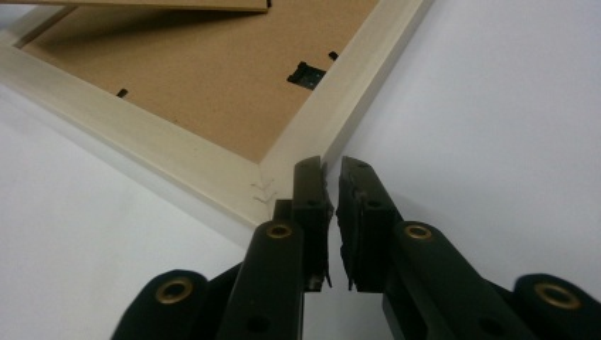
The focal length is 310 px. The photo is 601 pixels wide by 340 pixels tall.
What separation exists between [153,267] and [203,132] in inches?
2.59

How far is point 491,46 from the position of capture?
0.174m

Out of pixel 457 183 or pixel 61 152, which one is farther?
pixel 61 152

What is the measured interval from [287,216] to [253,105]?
92mm

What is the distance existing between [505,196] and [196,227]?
0.452 feet

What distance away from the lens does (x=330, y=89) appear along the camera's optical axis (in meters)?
0.149

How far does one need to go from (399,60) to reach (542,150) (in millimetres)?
86

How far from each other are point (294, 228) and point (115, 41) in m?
0.210

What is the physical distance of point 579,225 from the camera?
4.78 inches

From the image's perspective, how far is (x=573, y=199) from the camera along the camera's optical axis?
0.127 m

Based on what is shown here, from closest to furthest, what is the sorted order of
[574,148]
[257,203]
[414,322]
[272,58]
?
[414,322]
[257,203]
[574,148]
[272,58]

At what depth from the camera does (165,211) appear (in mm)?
149

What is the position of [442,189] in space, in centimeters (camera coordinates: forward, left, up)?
(13.6, -6.3, -0.9)

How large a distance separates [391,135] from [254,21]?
12.0 cm

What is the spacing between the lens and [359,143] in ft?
0.496

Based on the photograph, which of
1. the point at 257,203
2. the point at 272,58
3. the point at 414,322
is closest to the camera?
the point at 414,322

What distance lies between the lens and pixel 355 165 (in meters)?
0.094

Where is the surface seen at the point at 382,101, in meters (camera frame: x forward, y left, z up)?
(0.165, -0.044, 0.037)

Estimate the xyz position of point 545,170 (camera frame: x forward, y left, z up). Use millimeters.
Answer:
(134, -108, 0)

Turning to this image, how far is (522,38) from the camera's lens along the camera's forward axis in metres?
0.174

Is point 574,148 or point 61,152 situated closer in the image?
point 574,148

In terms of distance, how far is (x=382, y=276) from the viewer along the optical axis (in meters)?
0.077

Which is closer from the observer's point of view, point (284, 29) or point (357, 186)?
point (357, 186)
